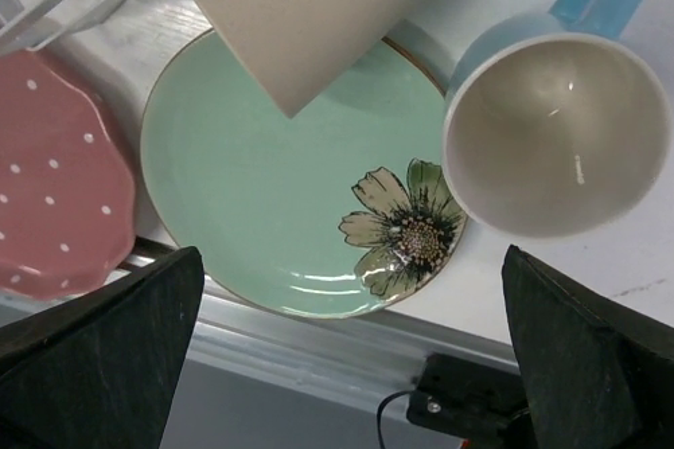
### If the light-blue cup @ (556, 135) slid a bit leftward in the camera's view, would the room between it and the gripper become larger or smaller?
smaller

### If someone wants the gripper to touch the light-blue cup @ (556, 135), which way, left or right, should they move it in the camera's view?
right

